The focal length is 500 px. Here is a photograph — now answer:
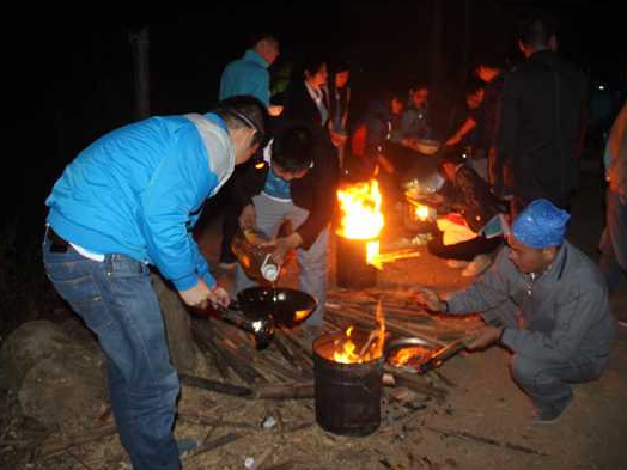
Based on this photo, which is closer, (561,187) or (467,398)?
(467,398)

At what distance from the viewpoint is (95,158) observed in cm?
271

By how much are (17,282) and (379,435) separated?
4.53 m

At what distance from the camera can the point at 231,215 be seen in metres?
6.70

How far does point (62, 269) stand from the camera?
275cm

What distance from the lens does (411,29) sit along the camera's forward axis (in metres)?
16.9

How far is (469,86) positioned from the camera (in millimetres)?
8080

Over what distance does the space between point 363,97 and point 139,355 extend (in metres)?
14.3

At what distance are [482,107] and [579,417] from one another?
4154 mm

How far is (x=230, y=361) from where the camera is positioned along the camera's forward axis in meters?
4.66

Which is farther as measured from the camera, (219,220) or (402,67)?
(402,67)

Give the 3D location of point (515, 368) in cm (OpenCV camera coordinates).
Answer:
(155, 103, 380)

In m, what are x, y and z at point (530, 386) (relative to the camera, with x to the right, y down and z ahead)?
(1.68, 1.17, 3.80)

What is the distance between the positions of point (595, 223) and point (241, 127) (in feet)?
27.3

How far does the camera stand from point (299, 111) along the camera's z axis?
7369 mm

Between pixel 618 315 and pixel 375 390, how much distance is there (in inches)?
145

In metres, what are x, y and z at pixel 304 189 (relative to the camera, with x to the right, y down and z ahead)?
(-0.08, -0.42, 4.61)

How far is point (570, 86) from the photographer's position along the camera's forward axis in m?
5.03

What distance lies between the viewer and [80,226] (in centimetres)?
270

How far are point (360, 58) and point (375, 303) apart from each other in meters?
12.4

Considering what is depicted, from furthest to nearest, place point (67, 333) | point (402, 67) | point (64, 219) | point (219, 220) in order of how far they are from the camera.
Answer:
point (402, 67) → point (219, 220) → point (67, 333) → point (64, 219)

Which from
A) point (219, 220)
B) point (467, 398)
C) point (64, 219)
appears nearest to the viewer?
point (64, 219)
